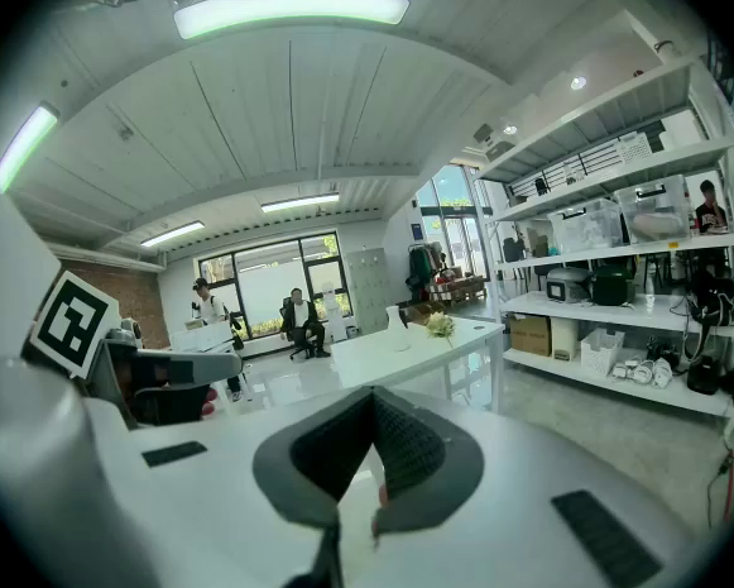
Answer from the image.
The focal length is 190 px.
Prompt: Estimate how far the vase at 393,321 lies from the flowers at 440,326 in the physical scene. Report lengths in centimeters.
Response: 24

Prompt: Find the distance between the vase at 393,321 and the camera. Report lengths in centimeters.
Response: 83

Prompt: What distance is the flowers at 440,326 from the camera at? Report lengths in centimeters.
Response: 86

